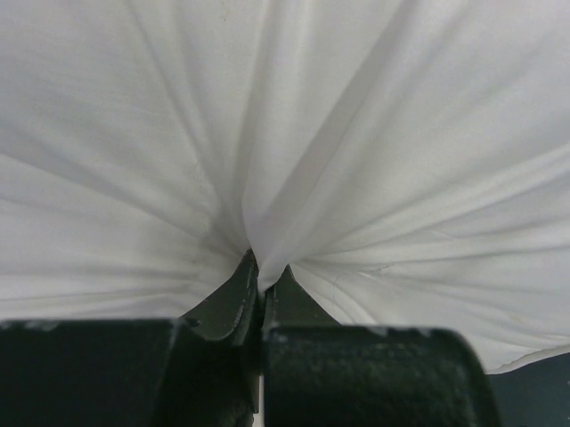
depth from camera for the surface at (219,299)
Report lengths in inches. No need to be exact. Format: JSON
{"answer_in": 4}
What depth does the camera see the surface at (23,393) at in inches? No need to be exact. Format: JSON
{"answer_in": 1}
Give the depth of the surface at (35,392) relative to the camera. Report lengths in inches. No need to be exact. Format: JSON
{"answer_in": 1}
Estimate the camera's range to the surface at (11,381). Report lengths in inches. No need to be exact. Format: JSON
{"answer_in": 1}
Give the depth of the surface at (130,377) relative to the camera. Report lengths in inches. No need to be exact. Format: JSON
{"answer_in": 1}
